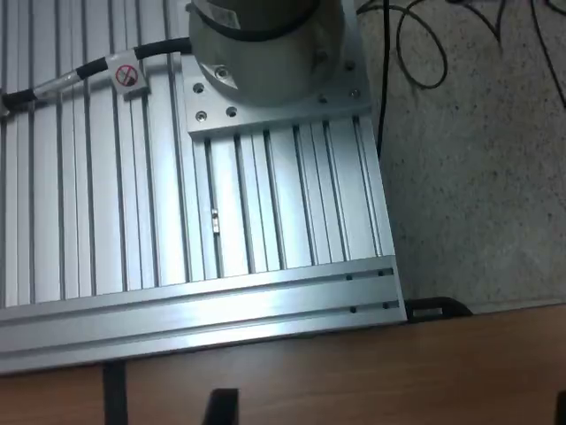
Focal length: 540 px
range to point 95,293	51.8cm
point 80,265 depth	52.5cm
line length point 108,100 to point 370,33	104.3cm
